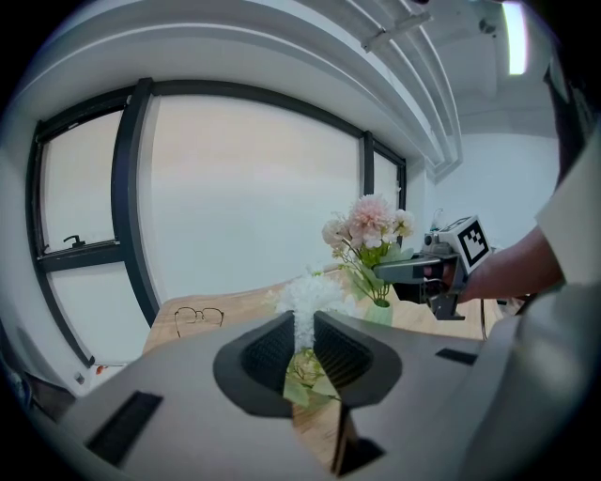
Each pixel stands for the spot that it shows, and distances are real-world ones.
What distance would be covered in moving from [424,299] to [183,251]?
37.88 inches

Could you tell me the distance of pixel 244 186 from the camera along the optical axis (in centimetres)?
73.9

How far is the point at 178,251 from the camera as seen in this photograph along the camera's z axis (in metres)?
0.624

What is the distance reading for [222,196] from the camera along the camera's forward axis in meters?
0.691

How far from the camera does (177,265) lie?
2.057ft

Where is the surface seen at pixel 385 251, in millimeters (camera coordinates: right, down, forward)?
(131, 15, 201)

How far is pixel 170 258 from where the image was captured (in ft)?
1.981

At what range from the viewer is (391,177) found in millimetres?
1445

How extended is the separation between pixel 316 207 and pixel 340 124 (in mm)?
711

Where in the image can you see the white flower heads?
(305,296)

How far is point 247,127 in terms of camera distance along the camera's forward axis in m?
0.663

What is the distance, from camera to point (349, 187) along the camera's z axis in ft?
3.769

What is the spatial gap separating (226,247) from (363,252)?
75.7 cm

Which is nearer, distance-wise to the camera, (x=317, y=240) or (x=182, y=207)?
(x=182, y=207)

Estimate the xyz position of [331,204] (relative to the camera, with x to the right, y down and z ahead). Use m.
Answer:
(0.243, -0.296, 1.081)

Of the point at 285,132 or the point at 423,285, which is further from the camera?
the point at 285,132

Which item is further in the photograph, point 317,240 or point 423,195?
point 423,195

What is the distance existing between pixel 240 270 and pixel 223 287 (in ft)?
0.527
